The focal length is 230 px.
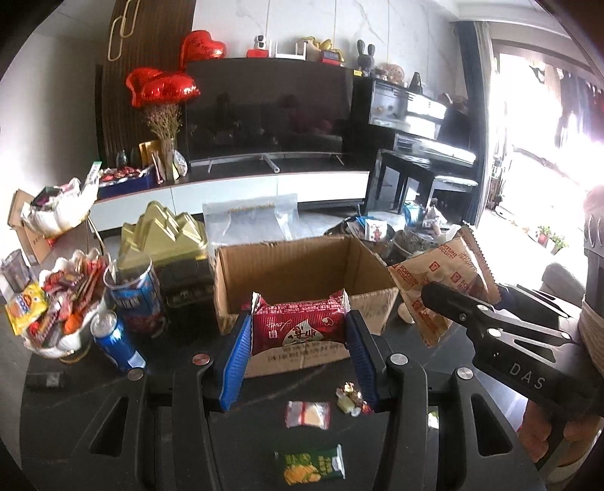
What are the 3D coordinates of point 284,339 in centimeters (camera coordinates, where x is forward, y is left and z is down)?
(11.2, 0.7, 4.2)

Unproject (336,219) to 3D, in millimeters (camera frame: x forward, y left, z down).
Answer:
(1699, -280, -280)

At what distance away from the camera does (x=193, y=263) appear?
16.27 inches

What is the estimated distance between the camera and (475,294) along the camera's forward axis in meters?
0.129

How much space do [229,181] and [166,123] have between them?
59.3 centimetres

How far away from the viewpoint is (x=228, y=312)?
1.182 feet

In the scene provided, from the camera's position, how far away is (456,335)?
1.282 feet

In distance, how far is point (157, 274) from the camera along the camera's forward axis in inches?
14.90

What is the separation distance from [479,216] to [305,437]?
93.04 inches

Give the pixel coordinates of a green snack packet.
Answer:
(312, 468)

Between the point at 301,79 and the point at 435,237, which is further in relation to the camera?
the point at 301,79

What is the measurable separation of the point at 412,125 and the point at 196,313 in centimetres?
203.6

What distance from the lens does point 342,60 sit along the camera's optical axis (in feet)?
4.137

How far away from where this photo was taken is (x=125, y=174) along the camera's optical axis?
105.4 cm

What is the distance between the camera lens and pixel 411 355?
0.360 metres

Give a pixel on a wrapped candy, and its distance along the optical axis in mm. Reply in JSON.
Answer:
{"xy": [351, 395], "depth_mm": 294}

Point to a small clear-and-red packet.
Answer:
[308,414]

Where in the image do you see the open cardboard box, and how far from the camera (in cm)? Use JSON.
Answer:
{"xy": [302, 264], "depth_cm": 40.1}

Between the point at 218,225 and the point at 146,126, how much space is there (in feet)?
4.465

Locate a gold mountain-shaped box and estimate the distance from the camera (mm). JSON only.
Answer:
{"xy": [162, 234], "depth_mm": 393}

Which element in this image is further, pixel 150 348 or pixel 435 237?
pixel 435 237

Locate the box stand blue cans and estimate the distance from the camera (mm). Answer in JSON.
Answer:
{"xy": [115, 340], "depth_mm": 238}

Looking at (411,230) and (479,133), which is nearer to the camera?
(411,230)
